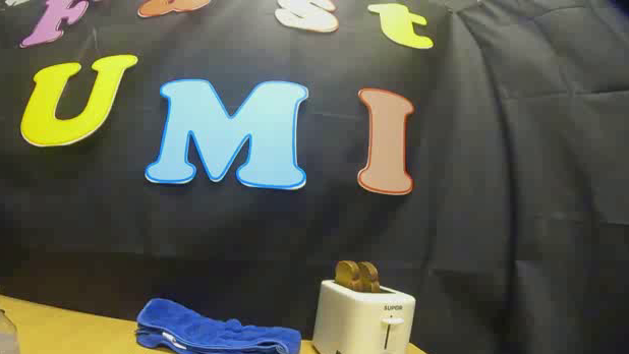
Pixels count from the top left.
What's the camera's distance to the point at (184, 158)?
Answer:
68.7 cm, roughly.
Which is closer to where the photo was taken from, the point at (262, 36) or the white toaster at (363, 327)?
Answer:
The white toaster at (363, 327), I think.
How far does the folded blue towel at (215, 336) lie from the point of view of this shot?
Answer:
The depth is 52.7 cm.
